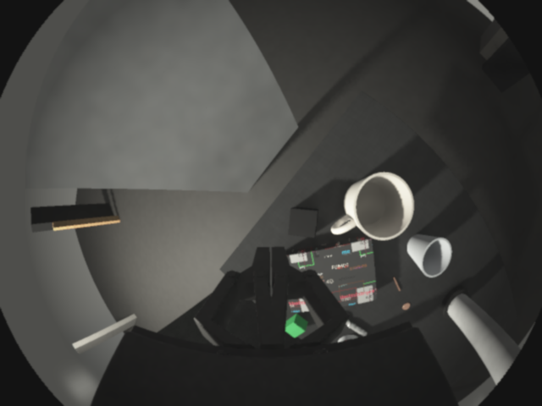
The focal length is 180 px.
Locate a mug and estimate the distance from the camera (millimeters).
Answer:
[378,206], 293 millimeters

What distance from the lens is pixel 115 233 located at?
5.976 feet

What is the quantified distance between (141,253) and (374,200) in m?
2.197

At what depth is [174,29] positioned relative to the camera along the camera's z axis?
0.197 meters

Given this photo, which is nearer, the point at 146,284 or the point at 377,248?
the point at 377,248

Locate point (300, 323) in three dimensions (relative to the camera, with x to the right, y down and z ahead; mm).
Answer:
(63, 259, 324)

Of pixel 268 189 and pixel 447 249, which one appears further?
pixel 268 189

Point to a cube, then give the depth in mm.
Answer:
(295, 326), 316 mm

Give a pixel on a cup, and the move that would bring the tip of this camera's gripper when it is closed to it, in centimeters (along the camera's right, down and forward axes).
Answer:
(433,255), offset (30.3, 6.1, 11.0)

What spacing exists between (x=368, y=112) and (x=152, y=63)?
0.446 m

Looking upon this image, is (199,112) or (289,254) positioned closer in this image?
(289,254)

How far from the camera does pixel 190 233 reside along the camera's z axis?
4.434ft

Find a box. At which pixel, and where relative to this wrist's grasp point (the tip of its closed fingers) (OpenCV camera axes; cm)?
(340,270), offset (12.3, 8.4, 17.1)

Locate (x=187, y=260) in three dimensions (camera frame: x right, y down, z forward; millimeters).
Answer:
(-713, 489, 1378)

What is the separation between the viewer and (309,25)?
97.9cm

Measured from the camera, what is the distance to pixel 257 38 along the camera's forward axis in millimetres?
1121

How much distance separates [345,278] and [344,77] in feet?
4.096

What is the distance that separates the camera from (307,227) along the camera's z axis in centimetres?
29.3

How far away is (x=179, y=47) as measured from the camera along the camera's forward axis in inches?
9.52

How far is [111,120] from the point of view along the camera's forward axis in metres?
0.239

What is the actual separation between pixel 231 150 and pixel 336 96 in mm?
805
